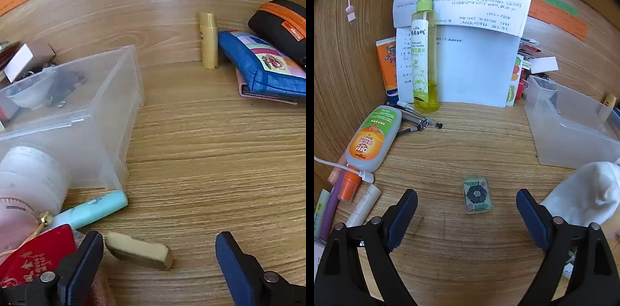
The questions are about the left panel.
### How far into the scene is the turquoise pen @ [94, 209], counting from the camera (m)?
0.144 m.

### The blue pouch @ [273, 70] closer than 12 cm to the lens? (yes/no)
No.

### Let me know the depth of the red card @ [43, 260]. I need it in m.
0.092 m.

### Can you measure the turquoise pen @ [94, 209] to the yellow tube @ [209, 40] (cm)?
29.7 cm.

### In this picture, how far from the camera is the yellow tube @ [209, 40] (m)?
0.291 m.

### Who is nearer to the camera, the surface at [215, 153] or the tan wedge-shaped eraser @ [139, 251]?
The tan wedge-shaped eraser @ [139, 251].

